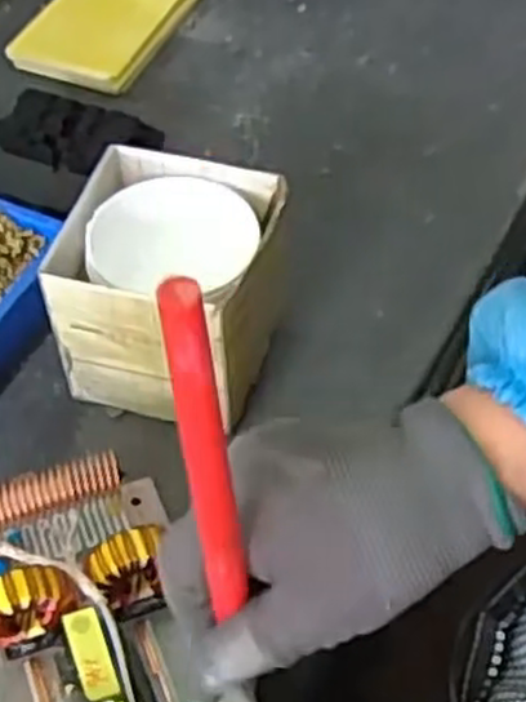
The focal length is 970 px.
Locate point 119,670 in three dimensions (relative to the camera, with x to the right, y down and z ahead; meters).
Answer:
(-0.065, 0.143, 0.423)

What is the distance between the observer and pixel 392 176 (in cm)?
71.7

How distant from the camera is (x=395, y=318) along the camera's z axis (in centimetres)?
63.0

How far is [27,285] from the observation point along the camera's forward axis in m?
0.566

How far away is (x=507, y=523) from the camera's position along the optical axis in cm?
34.9

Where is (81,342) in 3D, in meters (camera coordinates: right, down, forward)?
(-0.101, -0.004, 0.533)

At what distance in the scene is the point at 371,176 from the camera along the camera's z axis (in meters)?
0.716

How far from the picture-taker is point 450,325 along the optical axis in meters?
0.626

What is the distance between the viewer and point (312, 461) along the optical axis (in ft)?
1.153

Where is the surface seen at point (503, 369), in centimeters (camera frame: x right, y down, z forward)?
(8.5, 0.8, 36.2)

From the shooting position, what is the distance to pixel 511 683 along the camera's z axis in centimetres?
37.2

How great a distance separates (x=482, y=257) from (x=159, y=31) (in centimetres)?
35.7

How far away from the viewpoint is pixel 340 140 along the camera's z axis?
0.738 metres

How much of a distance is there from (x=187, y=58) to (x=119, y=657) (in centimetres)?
54.0
